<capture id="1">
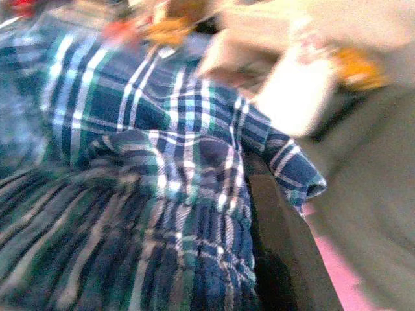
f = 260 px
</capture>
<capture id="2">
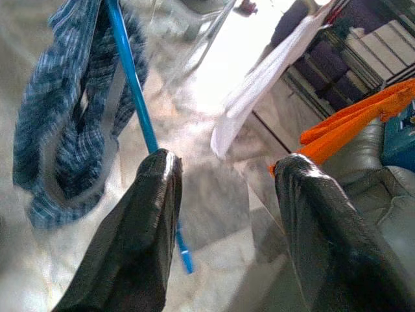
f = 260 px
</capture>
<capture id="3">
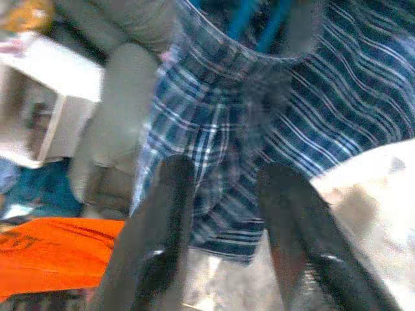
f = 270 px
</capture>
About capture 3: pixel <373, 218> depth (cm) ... 71.8
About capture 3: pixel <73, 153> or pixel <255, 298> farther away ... pixel <73, 153>
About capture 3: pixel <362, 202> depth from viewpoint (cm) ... 74.8
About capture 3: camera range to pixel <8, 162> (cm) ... 99.3
